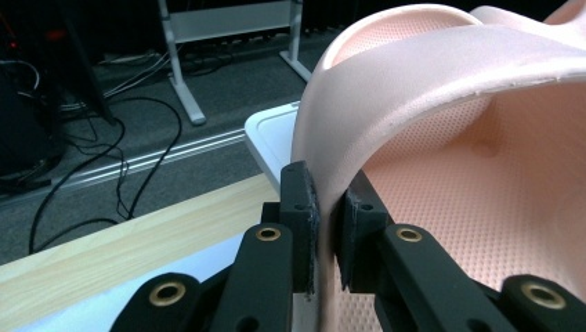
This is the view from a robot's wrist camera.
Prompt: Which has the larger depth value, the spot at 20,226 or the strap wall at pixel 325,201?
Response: The spot at 20,226.

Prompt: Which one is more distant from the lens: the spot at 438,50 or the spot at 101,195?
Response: The spot at 101,195.

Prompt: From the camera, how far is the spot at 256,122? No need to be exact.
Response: 24 cm.

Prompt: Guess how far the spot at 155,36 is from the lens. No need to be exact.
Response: 188 cm.

